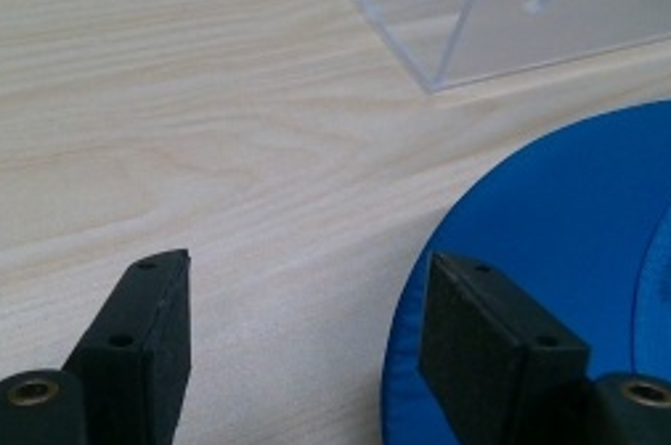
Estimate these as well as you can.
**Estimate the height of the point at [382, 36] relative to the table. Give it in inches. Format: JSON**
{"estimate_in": 0.0}

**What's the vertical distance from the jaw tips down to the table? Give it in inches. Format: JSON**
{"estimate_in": 1.4}

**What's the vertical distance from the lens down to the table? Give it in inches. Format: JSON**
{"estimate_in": 5.2}

